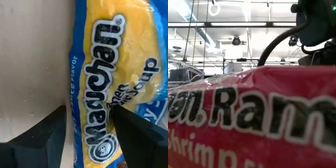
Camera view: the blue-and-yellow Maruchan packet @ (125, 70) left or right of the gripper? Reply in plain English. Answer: The lateral correction needed for the blue-and-yellow Maruchan packet @ (125, 70) is to the right.
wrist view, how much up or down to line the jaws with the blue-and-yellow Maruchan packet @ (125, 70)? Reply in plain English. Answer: The gripper-frame vertical offset from the gripper line to the blue-and-yellow Maruchan packet @ (125, 70) comes out to 1.4 inches up.
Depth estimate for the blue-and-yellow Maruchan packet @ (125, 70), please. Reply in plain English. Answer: Seen from the camera, the blue-and-yellow Maruchan packet @ (125, 70) lies at a depth of 3.2 inches.
